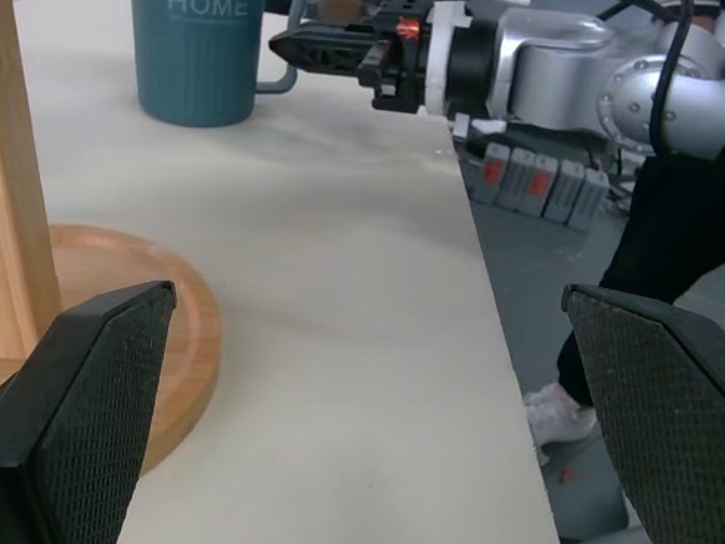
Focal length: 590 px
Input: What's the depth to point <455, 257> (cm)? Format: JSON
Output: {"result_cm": 30.4}
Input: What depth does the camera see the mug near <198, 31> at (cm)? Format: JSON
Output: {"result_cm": 32.9}
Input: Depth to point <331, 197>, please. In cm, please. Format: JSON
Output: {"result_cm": 32.8}
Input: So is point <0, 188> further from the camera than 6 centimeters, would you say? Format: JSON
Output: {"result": true}
